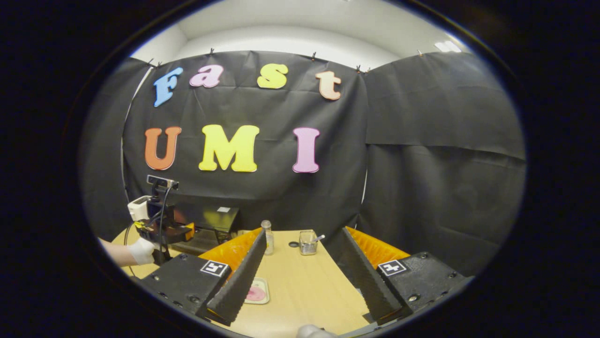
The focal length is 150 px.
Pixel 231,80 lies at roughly 0.721 metres from the camera.
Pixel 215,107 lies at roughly 0.716 metres from the camera.
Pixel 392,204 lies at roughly 0.747 metres from the camera.
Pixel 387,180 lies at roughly 0.804 metres from the camera.
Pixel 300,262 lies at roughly 0.511 metres from the camera.
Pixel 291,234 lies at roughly 0.754 metres from the camera.
